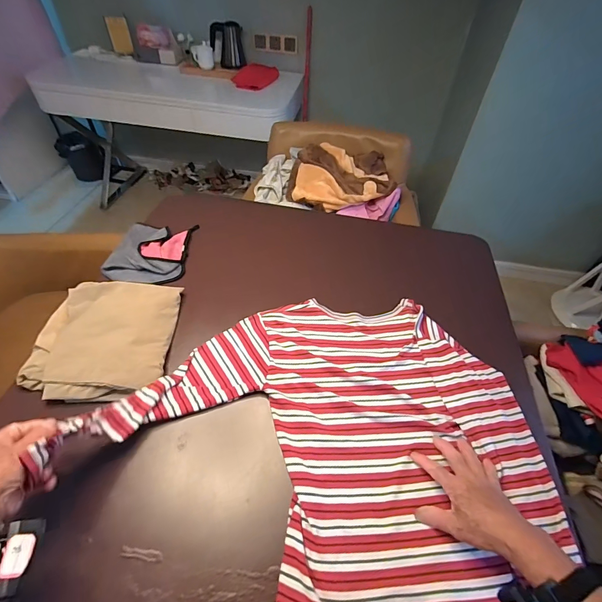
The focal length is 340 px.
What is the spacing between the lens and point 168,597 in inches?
17.34

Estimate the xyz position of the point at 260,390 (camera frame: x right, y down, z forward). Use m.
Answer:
(-0.076, 0.166, 0.625)

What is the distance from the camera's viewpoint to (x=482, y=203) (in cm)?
191.1

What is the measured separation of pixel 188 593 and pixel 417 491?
34.9cm

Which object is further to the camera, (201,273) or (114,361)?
(201,273)

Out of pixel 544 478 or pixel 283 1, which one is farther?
pixel 283 1

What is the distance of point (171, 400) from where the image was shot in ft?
1.99

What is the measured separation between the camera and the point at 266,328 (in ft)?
2.38

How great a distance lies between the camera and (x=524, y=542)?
398 mm

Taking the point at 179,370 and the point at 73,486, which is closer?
the point at 73,486

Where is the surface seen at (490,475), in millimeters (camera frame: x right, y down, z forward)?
(298, 274, 530)

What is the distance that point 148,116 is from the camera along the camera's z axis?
192.6 cm

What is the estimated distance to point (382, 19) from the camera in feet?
6.26

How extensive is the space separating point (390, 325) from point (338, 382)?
0.19m

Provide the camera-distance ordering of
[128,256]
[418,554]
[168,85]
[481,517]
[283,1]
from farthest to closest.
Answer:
[168,85], [283,1], [128,256], [418,554], [481,517]

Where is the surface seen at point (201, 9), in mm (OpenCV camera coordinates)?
(-571, -1672, 1939)

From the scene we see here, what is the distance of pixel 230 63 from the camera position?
6.437ft

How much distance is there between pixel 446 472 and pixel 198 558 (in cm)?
37.8

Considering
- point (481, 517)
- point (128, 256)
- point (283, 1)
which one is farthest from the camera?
point (283, 1)

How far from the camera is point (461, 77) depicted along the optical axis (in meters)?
1.78

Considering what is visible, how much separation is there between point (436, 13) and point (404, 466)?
7.238ft

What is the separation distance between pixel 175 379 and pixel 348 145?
1.17 m

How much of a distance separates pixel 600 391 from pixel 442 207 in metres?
1.50
